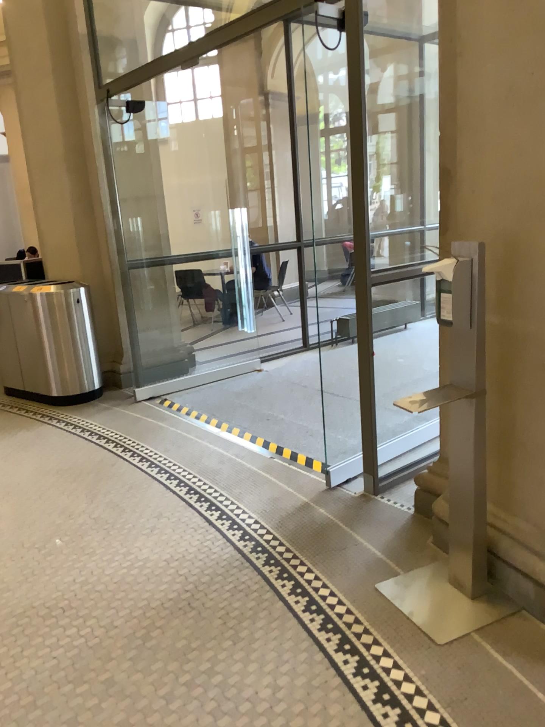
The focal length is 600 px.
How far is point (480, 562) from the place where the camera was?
2303mm

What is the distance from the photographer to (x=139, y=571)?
8.71ft

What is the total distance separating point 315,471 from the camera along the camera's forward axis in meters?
3.52

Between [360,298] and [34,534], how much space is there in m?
2.02

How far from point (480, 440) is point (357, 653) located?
85 centimetres

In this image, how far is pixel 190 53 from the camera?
3.70m

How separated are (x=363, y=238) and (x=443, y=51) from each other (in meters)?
0.87

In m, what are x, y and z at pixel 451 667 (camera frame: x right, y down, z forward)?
(0.58, 1.01, 1.98)

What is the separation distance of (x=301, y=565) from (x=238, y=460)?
4.05ft

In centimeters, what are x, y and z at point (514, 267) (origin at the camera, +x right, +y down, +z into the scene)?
(84, -33, 211)

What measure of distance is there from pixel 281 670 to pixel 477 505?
0.92 meters

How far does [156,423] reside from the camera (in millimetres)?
4543

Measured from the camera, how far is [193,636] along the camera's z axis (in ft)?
7.27

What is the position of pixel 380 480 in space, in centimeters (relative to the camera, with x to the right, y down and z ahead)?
(59, 65, 331)

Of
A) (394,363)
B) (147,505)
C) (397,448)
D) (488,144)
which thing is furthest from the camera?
(394,363)

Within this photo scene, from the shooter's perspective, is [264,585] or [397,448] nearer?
[264,585]

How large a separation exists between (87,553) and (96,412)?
2.25 m

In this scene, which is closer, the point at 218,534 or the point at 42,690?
the point at 42,690

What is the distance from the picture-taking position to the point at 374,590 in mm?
2395

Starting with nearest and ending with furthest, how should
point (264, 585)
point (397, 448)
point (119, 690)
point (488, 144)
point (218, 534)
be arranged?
1. point (119, 690)
2. point (488, 144)
3. point (264, 585)
4. point (218, 534)
5. point (397, 448)

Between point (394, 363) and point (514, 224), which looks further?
point (394, 363)

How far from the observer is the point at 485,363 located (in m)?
2.30

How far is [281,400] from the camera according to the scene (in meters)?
4.83
